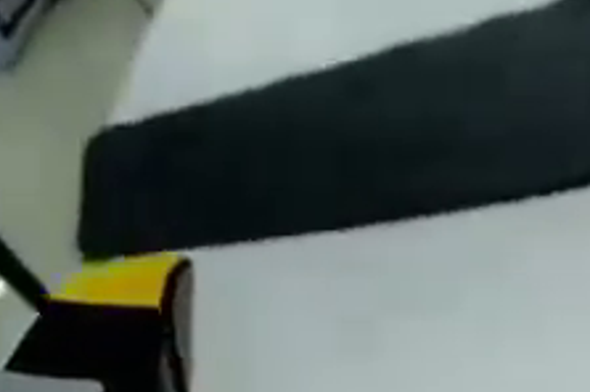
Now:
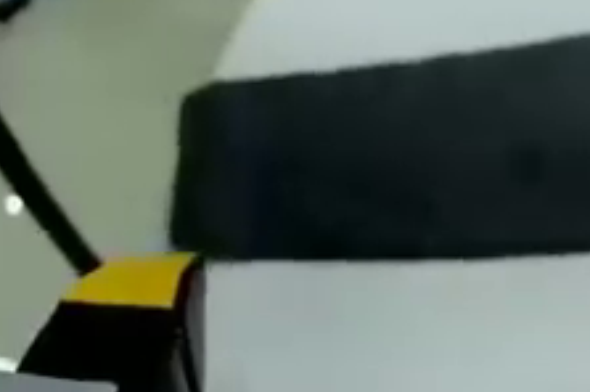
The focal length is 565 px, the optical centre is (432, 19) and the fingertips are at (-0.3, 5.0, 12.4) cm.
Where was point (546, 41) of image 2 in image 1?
[376, 52]
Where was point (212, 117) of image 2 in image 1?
[111, 152]
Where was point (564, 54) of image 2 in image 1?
[392, 62]
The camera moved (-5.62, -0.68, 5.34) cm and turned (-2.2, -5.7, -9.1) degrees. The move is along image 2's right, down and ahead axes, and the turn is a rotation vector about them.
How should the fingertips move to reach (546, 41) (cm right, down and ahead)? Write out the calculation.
Same point in image 1: (376, 52)
Lens distortion: small
Corrected for the turn = (376, 52) rotated by (2.2, 5.7, 9.1) degrees = (429, 25)
Disparity in x = 429 − 546 = -117 px
Pixels from centre = 429 − 432 = -3 px
Depth = (focal length × move right − pixels from centre × move ahead) / disparity = (565 × (-5.62) − (-3) × 5.34) / (-117) = (-3175.3 − (-16.02)) / (-117) = -3159.28 / (-117) = 27.0 cm
Right of the camera = (x − centre x) × depth / focal length = (546 − 432) × 27.0 / 565 = 5.4 cm
Down from the camera = (y − centre y) × depth / focal length = (41 − 19) × 27.0 / 565 = 1.1 cm
From the fingertips = (right, down, depth) − fingertips = (5.4, 1.1, 27.0) − (-0.3, 5.0, 12.4) = (5.7, -3.9, 14.6) cm
Would closing now pinch that exact spot? no
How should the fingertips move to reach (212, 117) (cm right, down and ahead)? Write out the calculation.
Same point in image 1: (111, 152)
Lens distortion: too large to triangulate
Depth ≈ 22.0 cm
Right of the camera ≈ -9.1 cm
Down from the camera ≈ 4.1 cm
From the fingertips = (right, down, depth) − fingertips = (-9.1, 4.1, 22.0) − (-0.3, 5.0, 12.4) = (-8.8, -0.9, 9.6) cm
Would closing now pinch that exact spot? no
